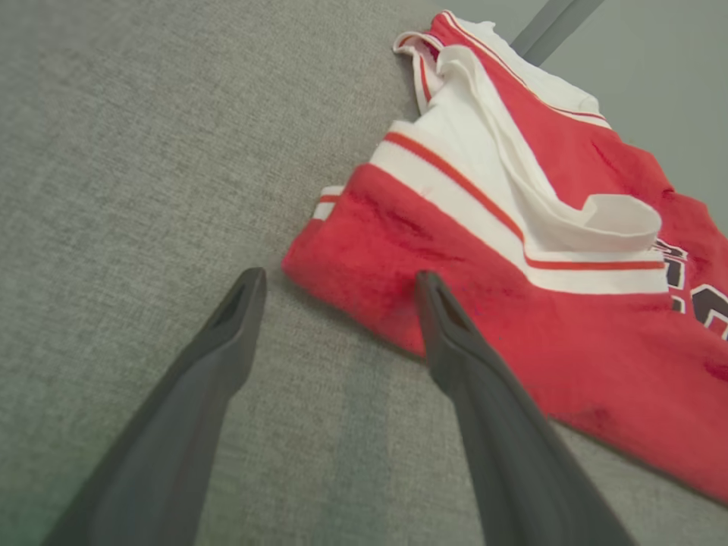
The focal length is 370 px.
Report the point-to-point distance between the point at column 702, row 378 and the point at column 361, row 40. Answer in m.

~0.235 metres.

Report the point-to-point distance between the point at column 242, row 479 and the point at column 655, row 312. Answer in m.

~0.187 metres.

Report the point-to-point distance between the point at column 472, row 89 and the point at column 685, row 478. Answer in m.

~0.185 metres.

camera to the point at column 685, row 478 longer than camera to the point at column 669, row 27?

Nope.

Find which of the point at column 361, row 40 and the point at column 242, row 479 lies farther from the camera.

The point at column 361, row 40.

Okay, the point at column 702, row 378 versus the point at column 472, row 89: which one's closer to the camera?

The point at column 472, row 89.

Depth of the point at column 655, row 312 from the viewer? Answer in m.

~0.176 metres.

